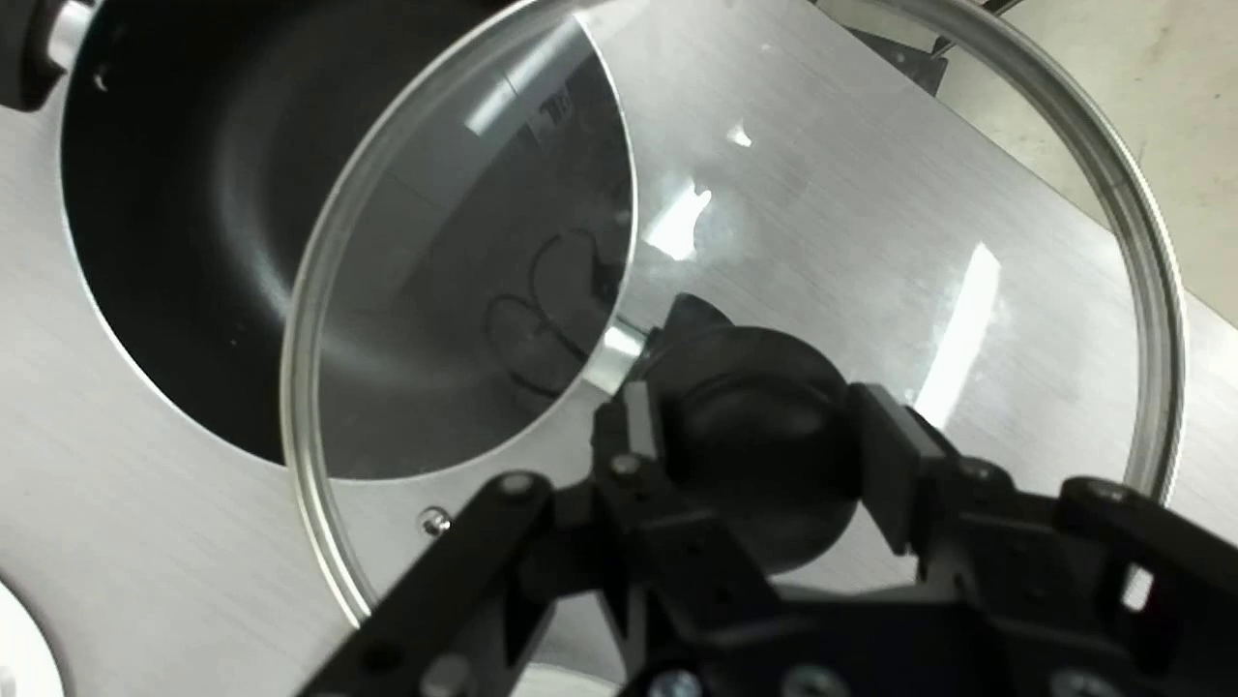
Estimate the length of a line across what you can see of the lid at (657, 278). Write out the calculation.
True size ≈ 24.0 cm
Edge pixels: (287, 335), (1152, 202)
Size in the image = √((1152 - 287)² + (335 - 202)²) = 875 px
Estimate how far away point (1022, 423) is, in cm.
39.7
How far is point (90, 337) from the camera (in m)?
0.42
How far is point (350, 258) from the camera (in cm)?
20.3
